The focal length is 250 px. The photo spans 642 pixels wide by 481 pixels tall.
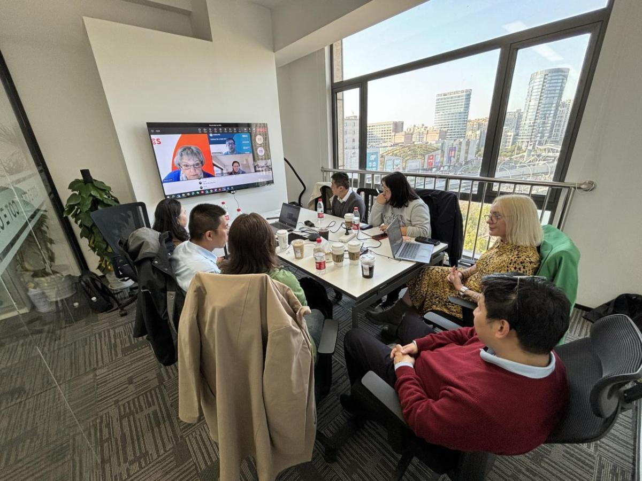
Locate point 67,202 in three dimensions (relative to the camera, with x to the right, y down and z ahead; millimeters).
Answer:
(-2329, -352, 2330)

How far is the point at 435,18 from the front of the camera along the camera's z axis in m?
2.66

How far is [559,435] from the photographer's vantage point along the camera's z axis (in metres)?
0.75

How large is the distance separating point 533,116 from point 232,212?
11.1ft

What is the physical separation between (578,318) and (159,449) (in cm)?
320

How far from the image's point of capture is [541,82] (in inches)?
86.7

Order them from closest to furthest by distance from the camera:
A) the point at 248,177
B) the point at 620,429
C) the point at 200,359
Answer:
the point at 200,359
the point at 620,429
the point at 248,177

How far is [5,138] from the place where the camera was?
6.08ft

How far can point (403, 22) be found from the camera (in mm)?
2912

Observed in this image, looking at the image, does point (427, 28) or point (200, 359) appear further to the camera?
point (427, 28)

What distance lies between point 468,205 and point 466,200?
3.2 inches

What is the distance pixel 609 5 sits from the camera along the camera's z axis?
5.94 feet

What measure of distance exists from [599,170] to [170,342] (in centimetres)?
330

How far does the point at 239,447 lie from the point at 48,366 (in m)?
1.03

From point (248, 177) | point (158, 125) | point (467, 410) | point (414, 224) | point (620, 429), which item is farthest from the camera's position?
point (248, 177)

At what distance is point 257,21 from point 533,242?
12.1 feet

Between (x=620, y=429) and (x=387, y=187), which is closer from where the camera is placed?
(x=620, y=429)

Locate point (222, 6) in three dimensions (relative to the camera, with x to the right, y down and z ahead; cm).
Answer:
(-107, -256, 277)

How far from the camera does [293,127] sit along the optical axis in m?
4.57

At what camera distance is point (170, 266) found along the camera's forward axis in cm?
139

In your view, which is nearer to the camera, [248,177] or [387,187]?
[387,187]

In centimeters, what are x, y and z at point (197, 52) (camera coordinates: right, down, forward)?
(-135, -205, 276)

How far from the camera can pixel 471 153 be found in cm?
275
